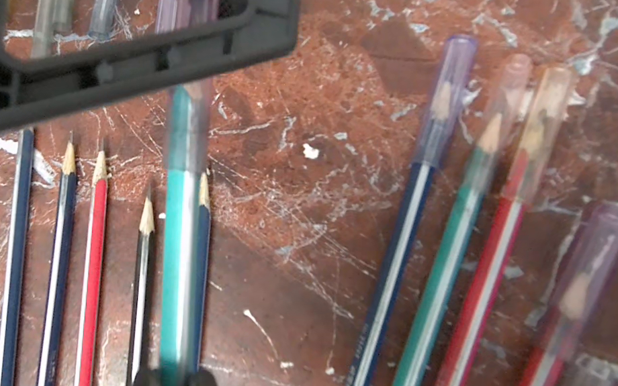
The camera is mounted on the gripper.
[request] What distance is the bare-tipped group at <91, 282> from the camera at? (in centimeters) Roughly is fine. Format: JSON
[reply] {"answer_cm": 17}
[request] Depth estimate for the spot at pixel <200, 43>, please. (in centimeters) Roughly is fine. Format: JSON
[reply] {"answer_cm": 8}
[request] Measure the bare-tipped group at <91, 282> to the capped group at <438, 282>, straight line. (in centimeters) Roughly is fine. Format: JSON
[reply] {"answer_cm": 13}
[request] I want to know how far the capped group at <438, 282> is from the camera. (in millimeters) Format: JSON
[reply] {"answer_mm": 173}
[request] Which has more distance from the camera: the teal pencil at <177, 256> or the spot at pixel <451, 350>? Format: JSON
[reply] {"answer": "spot at pixel <451, 350>"}
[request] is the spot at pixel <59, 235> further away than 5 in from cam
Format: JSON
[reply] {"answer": true}
